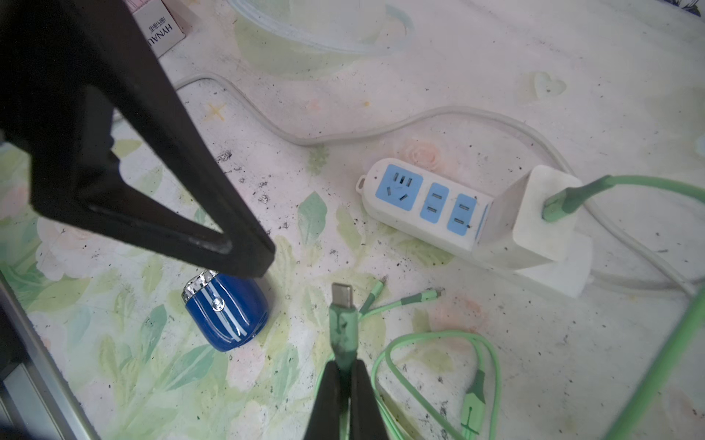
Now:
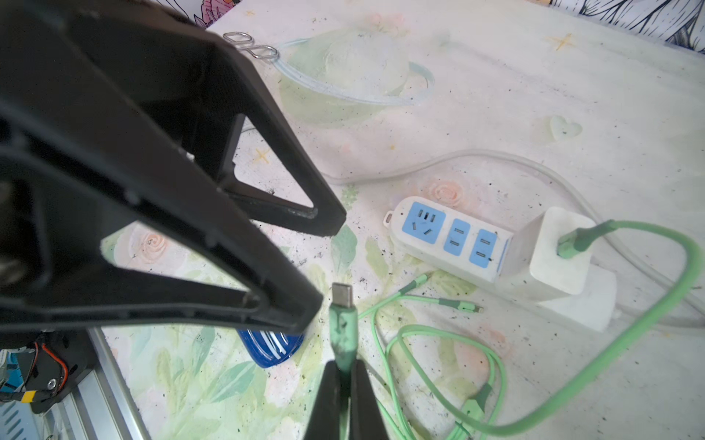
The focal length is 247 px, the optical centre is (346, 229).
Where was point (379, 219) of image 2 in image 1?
[351, 184]
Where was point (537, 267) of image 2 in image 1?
[521, 232]
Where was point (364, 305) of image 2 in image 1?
[334, 278]
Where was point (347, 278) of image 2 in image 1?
[316, 250]
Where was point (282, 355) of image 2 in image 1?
[244, 337]
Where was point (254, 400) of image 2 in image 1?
[214, 385]
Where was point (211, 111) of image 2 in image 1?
moved
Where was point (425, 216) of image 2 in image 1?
[401, 180]
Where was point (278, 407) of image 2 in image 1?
[242, 391]
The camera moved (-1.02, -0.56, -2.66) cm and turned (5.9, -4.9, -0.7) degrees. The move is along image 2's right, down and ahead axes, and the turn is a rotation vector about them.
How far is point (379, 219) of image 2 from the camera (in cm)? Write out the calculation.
Same point in image 1: (351, 184)
Lens distortion: small
Without the rotation = (351, 184) rotated by (-5.9, 4.9, 0.7) degrees = (372, 210)
Shift in y = 210 - 219 = -9 px, too small to triangulate
Depth ≈ 28.6 cm
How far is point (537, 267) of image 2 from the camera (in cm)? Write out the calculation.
Same point in image 1: (521, 232)
Lens distortion: small
Without the rotation = (521, 232) rotated by (-5.9, 4.9, 0.7) degrees = (556, 261)
Shift in x = 556 - 537 = 19 px
Pixels from centre = 556 - 346 = 210 px
Depth = (focal length × move right - pixels from centre × move ahead) / shift = (247 × (-1.02) - 210 × (-2.66)) / 19 = (-251.94 - (-558.6)) / 19 = 306.66 / 19 = 16.1 cm
